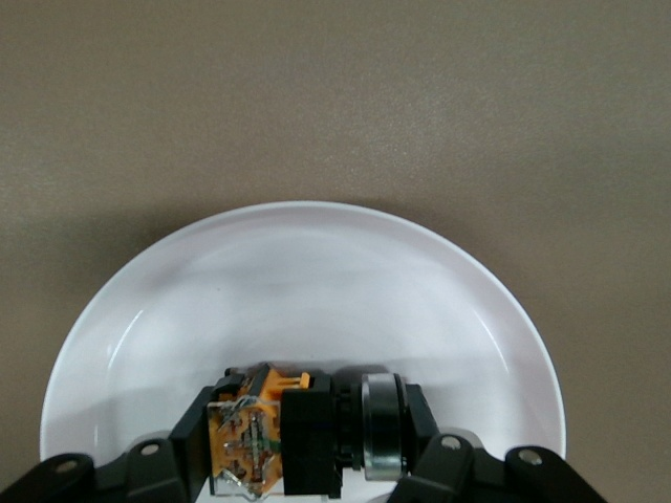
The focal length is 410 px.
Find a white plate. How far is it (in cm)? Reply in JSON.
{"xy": [329, 287], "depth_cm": 14.8}
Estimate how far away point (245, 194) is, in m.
0.15
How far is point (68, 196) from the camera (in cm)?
14.6
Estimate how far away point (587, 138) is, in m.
0.15
